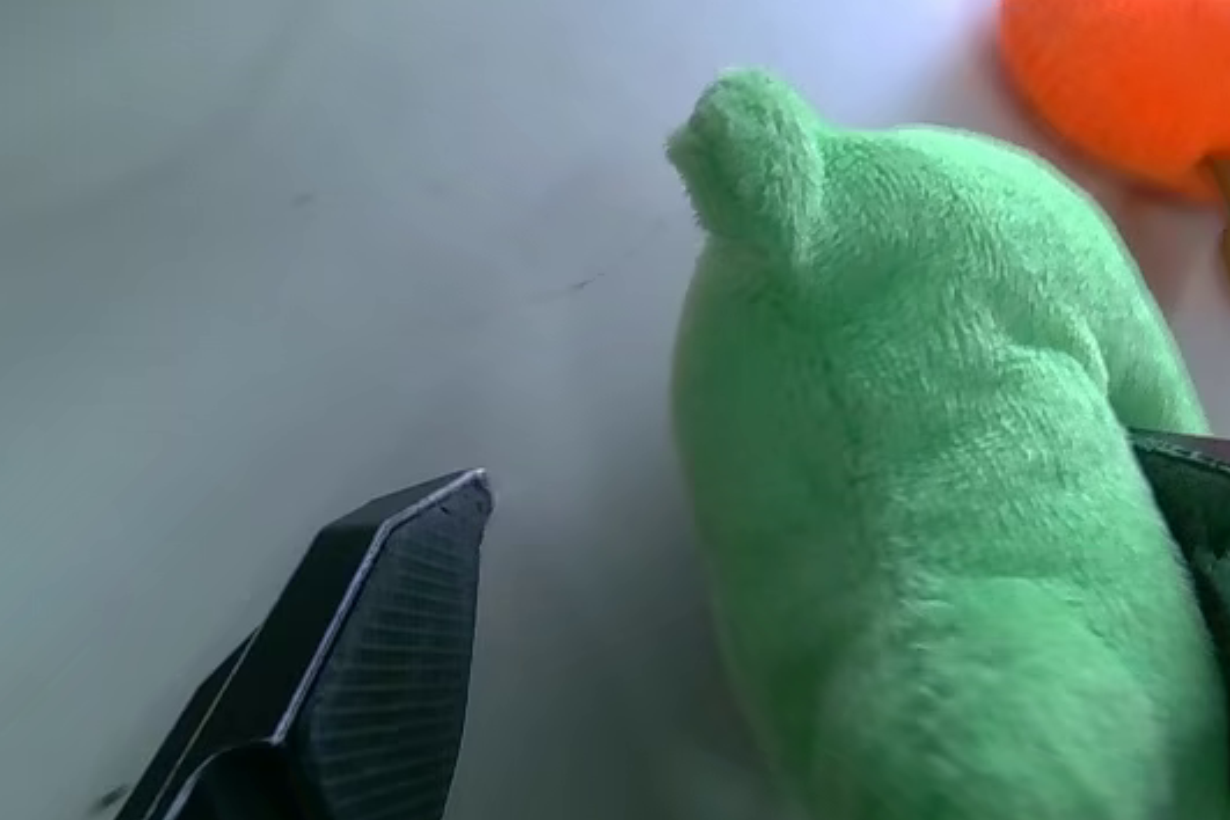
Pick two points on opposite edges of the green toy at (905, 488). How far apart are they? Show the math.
Real size ≈ 4.2 cm
Opposite edges: (692, 507), (1140, 468)
Size in the image = √((1140 − 692)² + (507 − 468)²) = 450 px
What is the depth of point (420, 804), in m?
0.077
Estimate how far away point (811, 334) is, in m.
0.086
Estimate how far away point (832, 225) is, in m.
0.088
